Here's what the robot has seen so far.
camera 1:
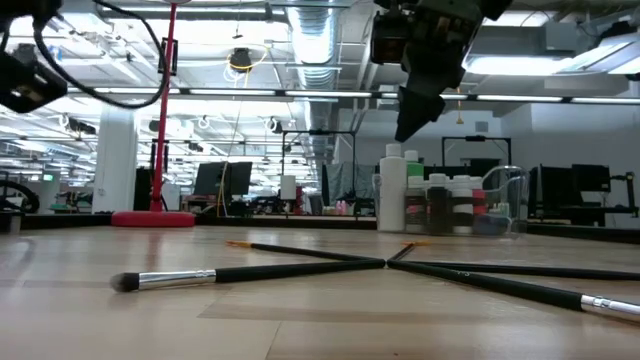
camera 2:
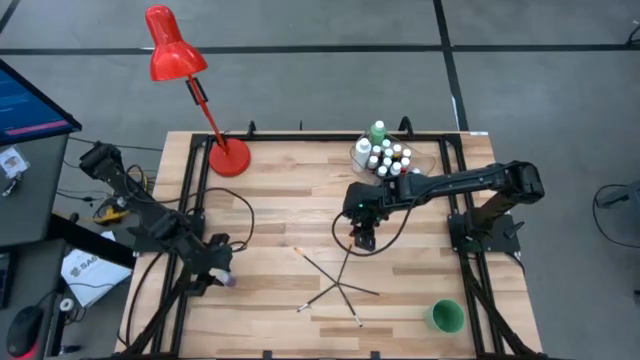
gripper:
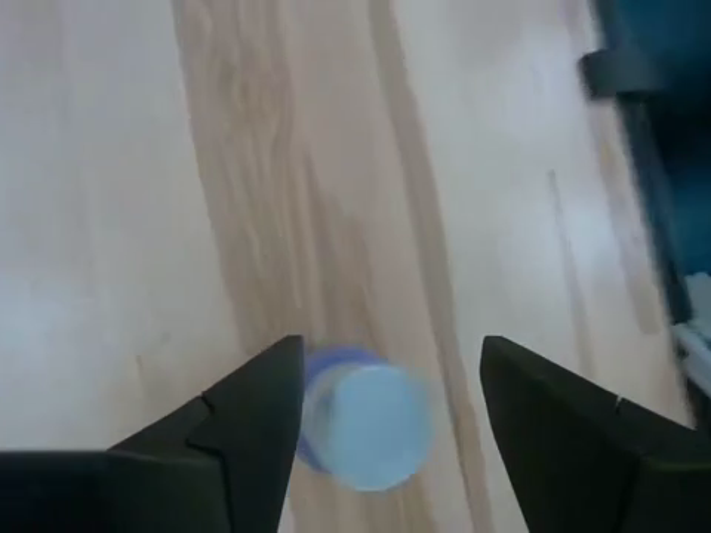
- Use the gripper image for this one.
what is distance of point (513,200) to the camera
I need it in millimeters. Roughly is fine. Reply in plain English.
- Looks like 243 millimetres.
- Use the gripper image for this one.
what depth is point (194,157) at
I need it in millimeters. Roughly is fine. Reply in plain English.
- About 199 millimetres from the camera.
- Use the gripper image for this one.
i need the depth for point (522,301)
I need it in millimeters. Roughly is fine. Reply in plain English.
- About 237 millimetres.
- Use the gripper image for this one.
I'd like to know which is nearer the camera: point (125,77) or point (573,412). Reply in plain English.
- Point (573,412), I think.
